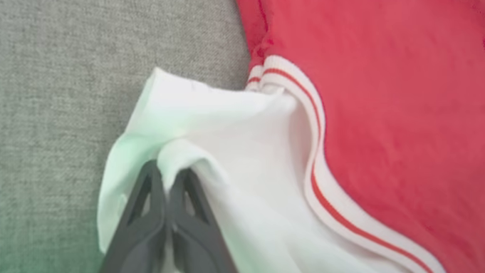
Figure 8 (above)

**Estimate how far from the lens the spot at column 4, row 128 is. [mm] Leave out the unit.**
88

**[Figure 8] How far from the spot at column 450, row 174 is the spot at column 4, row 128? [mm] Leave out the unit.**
197

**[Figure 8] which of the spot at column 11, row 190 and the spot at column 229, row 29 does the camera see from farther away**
spot at column 229, row 29

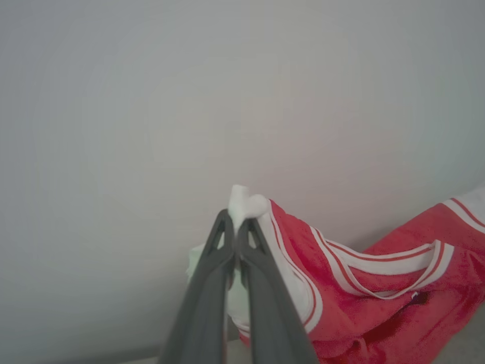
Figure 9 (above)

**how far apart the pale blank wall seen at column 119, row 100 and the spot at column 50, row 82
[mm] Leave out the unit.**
55

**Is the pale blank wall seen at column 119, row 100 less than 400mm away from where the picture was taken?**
yes

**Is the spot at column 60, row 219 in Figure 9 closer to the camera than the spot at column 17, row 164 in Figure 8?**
no

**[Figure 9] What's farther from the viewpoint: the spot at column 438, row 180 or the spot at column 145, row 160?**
spot at column 438, row 180

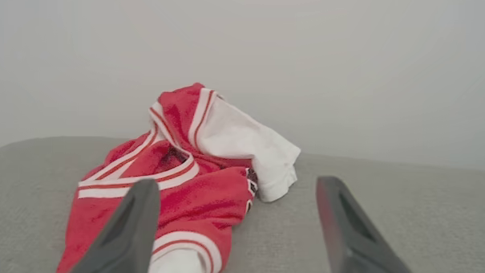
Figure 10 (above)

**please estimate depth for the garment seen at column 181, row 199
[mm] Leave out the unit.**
316

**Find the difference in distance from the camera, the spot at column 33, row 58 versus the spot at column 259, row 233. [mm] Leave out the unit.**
292

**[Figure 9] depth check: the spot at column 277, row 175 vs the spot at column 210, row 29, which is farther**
spot at column 277, row 175

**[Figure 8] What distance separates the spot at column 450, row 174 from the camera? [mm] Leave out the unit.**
192

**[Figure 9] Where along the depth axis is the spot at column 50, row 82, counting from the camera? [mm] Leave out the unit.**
199

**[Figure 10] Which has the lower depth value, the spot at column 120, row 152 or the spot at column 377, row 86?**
spot at column 120, row 152

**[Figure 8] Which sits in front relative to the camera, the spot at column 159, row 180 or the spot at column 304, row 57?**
spot at column 159, row 180

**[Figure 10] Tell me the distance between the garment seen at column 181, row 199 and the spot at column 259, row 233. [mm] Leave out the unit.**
75

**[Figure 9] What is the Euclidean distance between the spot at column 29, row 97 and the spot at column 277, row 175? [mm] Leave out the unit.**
238

